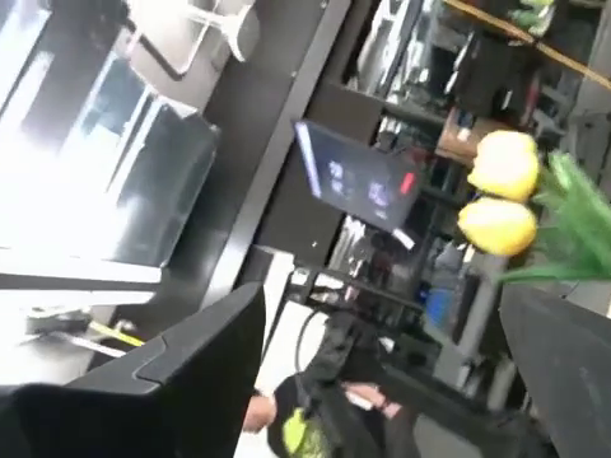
Seen from the camera, point [430, 19] lies at a depth of 389 centimeters.
Point [201, 120] has a depth from the camera of 314 centimeters.
From the lens, point [139, 326] is about 341 centimeters away.
The z-distance from the camera to point [267, 238] is 350 centimeters.
The depth of point [340, 104] is 365 centimeters.
Between point [583, 110] and point [563, 251], the nearer to the camera turns out to be point [563, 251].
